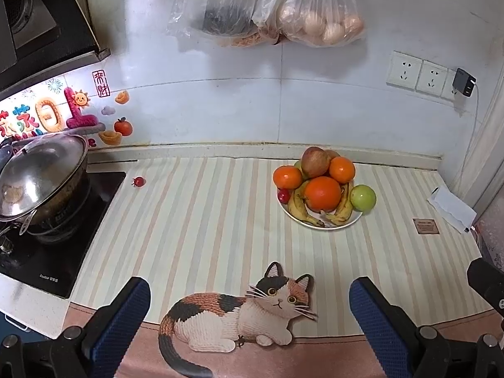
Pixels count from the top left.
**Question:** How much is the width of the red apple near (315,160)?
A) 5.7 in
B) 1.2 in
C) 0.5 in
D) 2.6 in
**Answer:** D)

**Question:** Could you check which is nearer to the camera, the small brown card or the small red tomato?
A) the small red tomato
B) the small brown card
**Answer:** B)

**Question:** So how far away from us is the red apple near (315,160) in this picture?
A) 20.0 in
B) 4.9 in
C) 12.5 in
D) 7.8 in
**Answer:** A)

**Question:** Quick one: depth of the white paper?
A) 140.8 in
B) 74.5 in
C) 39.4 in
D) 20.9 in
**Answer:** D)

